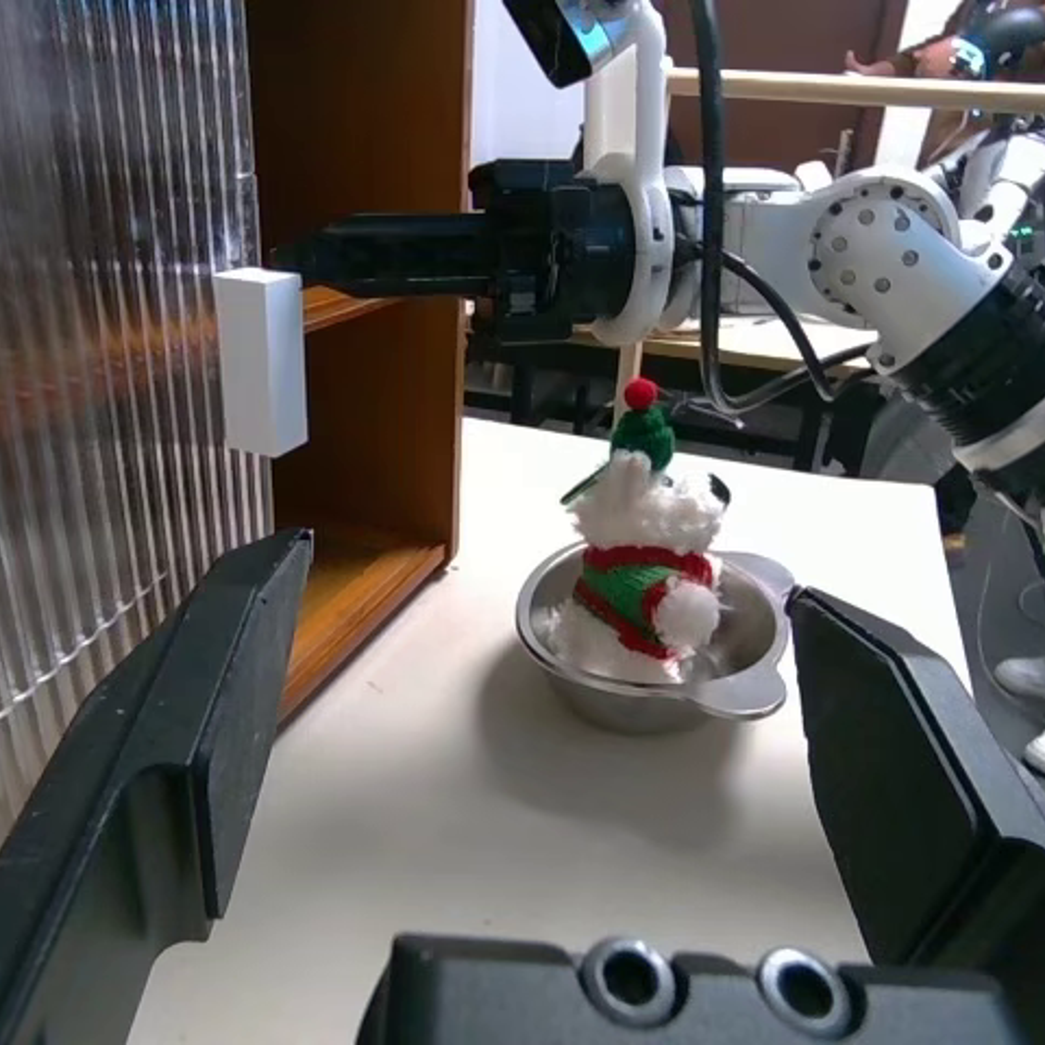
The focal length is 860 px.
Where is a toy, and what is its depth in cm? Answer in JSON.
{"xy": [641, 608], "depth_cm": 35.5}
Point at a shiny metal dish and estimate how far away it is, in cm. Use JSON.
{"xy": [732, 684], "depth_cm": 34.4}
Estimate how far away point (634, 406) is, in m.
0.34
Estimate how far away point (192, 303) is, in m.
0.25
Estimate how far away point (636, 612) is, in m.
0.36
